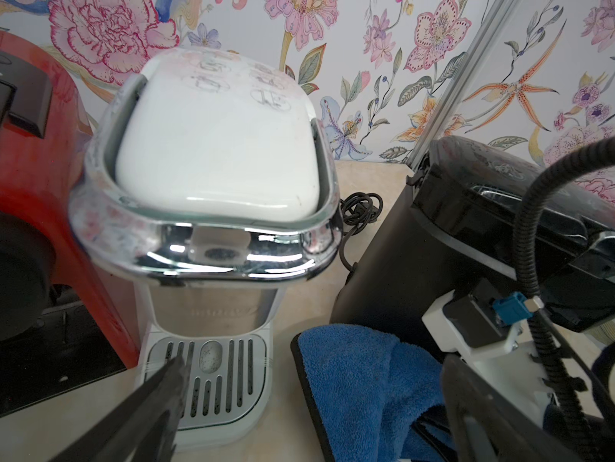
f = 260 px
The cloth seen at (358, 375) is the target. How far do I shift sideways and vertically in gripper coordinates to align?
Shift 3.5 cm to the right and 11.2 cm down.

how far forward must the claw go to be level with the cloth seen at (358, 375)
Something like 7.6 cm.

